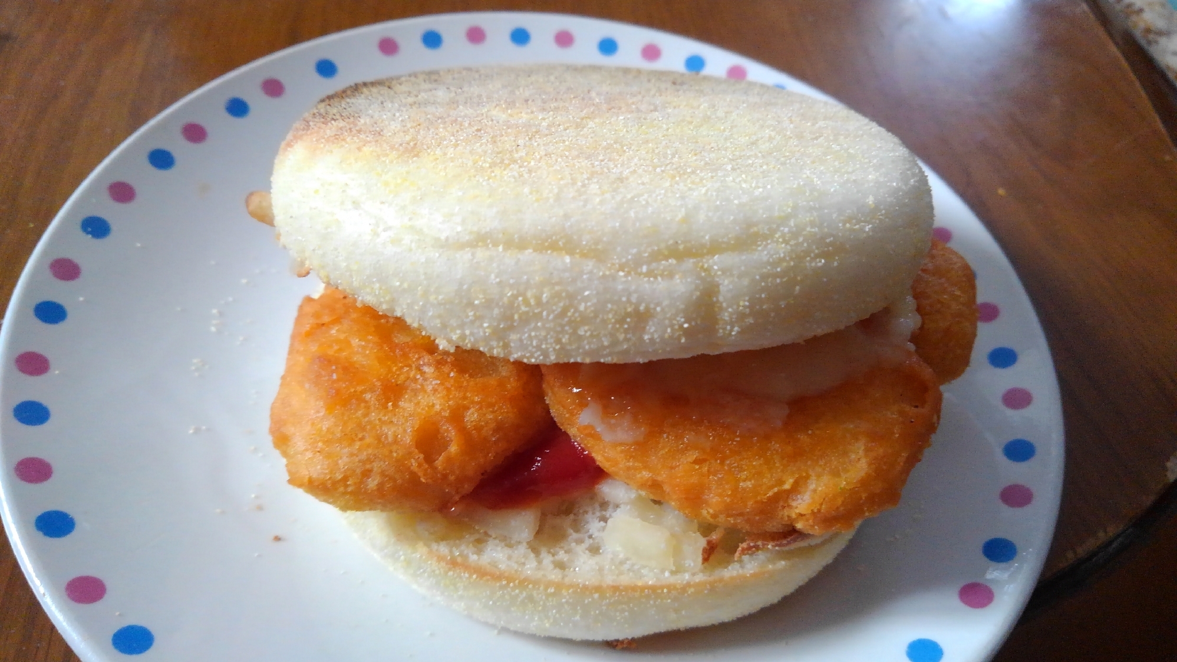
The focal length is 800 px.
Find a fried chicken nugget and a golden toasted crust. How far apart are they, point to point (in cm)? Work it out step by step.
Fried chicken nugget: pixel (760, 456), depth ≈ 11.8 cm
Golden toasted crust: pixel (602, 211), depth ≈ 9.9 cm
Difference across the image ≈ 4.0 cm
Depth difference = 11.8 − 9.9 = 1.9 cm
Straight-line distance = √(difference across the image² + depth difference²) = √(4.0² + 1.9²) = 4.4 cm
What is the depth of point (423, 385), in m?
0.13
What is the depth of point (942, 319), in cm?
14.0
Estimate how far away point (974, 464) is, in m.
0.15
